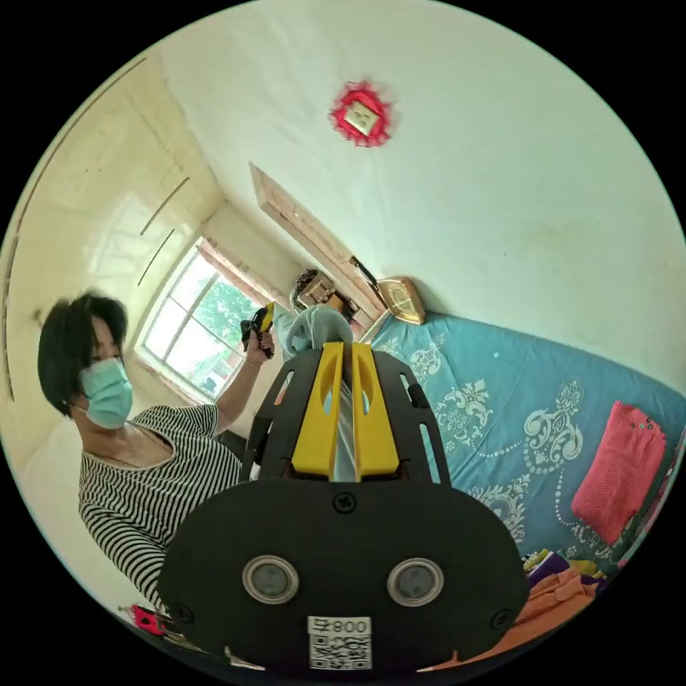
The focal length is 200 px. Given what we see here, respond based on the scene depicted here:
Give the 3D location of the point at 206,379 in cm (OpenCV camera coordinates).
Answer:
(-324.8, 69.2, 394.2)

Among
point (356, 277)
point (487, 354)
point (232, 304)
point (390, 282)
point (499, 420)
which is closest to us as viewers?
point (499, 420)

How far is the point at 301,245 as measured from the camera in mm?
2574

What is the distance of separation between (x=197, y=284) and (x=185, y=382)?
2.234 m

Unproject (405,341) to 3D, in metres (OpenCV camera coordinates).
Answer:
(0.447, -0.054, 1.494)

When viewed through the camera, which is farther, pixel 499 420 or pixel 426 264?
pixel 426 264

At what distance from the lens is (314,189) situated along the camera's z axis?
42.85 inches

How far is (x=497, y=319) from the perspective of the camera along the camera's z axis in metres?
0.873

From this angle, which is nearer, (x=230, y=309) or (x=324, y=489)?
(x=324, y=489)

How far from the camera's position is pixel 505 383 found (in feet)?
2.359

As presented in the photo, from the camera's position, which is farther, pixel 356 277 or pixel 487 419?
pixel 356 277

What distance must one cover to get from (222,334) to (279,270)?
1.832m

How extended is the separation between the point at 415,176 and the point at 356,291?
2338mm

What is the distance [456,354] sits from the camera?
103.8cm

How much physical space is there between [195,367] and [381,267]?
4.464 m

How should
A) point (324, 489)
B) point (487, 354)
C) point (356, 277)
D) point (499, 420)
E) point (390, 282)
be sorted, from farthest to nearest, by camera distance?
point (356, 277) → point (390, 282) → point (487, 354) → point (499, 420) → point (324, 489)

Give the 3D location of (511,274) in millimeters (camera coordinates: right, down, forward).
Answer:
(644, -293, 596)

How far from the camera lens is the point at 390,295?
1.585 meters

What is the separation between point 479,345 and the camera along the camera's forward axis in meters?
0.944

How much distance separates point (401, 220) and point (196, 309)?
428.1 cm

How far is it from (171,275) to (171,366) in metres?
2.021

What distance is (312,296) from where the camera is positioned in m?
3.082

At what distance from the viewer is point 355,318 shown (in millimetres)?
3266
